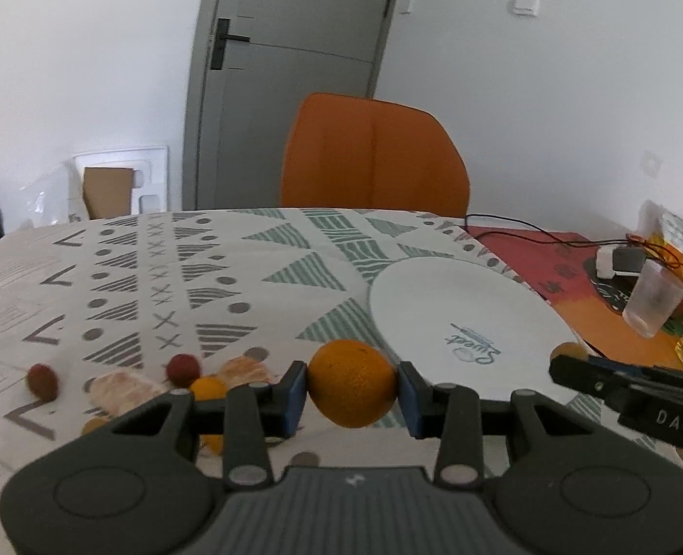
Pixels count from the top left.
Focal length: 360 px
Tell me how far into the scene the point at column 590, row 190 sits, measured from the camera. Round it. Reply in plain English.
Looks like 30 inches.
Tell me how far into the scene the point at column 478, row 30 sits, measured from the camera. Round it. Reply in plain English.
Looks like 39 inches.
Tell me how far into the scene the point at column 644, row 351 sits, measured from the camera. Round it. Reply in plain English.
Looks like 15 inches.
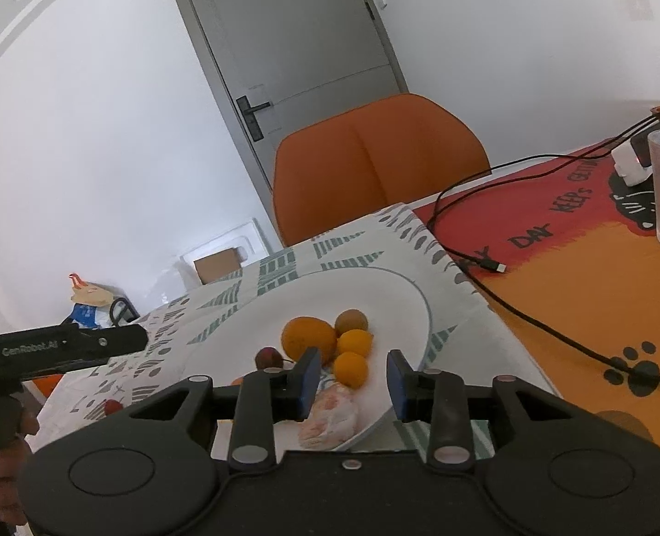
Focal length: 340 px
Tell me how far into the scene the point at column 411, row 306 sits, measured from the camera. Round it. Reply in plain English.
Looks like 9 inches.
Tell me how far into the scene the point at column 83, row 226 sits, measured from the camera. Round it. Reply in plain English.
Looks like 63 inches.
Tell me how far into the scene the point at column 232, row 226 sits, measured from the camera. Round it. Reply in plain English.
Looks like 68 inches.
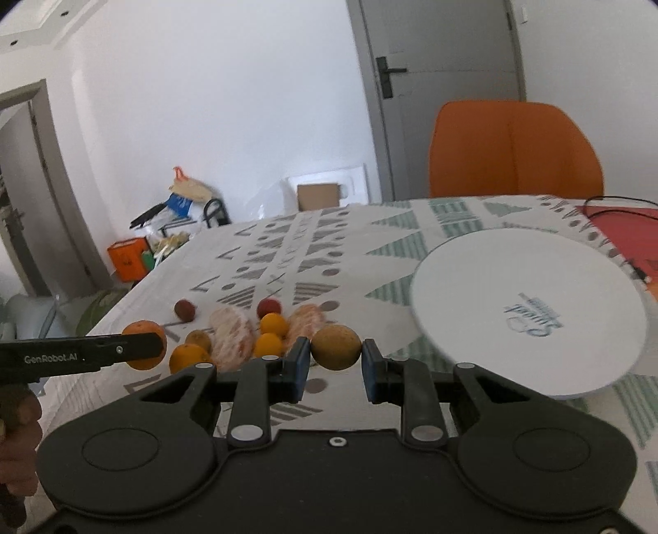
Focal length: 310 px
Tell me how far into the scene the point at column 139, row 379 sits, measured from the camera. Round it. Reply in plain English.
Looks like 10 inches.
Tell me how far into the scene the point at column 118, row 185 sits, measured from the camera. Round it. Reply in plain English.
Looks like 75 inches.
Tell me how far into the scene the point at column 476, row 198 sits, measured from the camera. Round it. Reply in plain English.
Looks like 18 inches.
